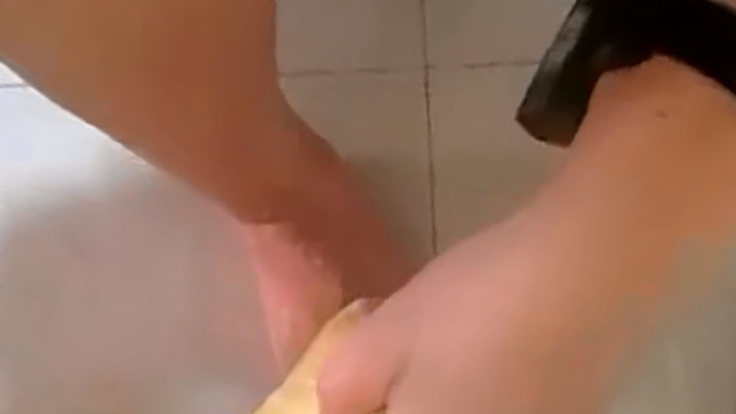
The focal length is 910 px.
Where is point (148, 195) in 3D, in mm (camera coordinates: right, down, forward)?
(-146, -7, 608)

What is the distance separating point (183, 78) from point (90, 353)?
0.296m

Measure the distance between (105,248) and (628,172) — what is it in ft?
1.347

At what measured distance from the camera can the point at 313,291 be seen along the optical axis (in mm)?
467

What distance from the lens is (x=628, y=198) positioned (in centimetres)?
25.6

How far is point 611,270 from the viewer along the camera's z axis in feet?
0.815

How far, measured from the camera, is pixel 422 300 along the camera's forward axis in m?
0.283

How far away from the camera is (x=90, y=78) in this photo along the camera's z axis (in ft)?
1.003

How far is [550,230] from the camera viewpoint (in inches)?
10.51

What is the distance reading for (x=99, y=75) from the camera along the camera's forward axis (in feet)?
1.000

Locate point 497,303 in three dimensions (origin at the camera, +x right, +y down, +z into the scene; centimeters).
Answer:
(3.8, 2.9, 26.4)

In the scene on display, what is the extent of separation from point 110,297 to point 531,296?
385 mm

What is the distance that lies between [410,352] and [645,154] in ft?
0.298

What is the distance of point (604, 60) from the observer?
30.2 cm

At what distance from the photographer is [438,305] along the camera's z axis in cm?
27.7

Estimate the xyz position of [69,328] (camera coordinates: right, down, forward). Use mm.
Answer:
(-184, 75, 560)

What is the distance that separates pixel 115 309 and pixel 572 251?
39.1 cm
